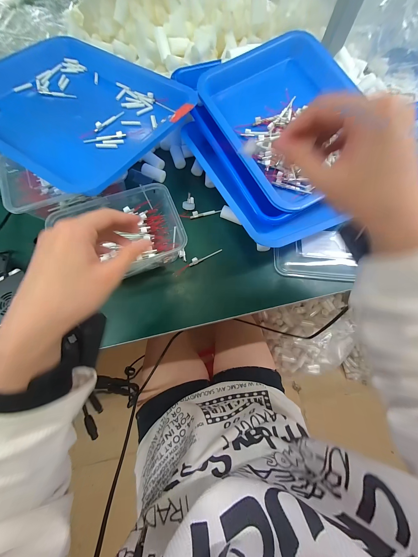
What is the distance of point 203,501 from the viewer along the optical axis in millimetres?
208

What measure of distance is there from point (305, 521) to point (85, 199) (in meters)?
0.449

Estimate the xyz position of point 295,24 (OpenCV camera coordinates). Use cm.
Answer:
(17.0, -49.6, 38.5)

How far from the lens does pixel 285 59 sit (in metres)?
0.330

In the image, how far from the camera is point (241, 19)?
0.374 meters

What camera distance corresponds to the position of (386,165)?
0.129 meters

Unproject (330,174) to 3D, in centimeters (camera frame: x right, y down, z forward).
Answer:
(9.3, -8.0, 15.1)

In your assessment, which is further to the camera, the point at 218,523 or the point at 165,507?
the point at 165,507

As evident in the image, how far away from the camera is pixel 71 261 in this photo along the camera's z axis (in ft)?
0.470

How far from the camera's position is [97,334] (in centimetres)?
21.6

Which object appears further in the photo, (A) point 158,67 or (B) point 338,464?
(A) point 158,67

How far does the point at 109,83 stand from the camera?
0.361 meters

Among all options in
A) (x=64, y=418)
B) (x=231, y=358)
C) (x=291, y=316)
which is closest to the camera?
(x=64, y=418)

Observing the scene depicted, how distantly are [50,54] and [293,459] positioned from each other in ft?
2.586

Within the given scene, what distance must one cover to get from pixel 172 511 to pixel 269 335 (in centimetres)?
50.4

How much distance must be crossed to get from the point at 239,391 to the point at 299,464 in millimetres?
158

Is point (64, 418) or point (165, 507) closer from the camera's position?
point (64, 418)

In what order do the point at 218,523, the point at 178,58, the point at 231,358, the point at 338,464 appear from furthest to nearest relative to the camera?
the point at 231,358 → the point at 178,58 → the point at 338,464 → the point at 218,523

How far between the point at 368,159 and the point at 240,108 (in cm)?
31.9

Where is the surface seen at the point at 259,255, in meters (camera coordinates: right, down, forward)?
(0.084, -0.039, 0.330)

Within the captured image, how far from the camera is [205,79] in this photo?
31.9 cm

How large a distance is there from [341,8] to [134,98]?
0.378m

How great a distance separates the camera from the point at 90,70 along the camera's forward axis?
373 millimetres
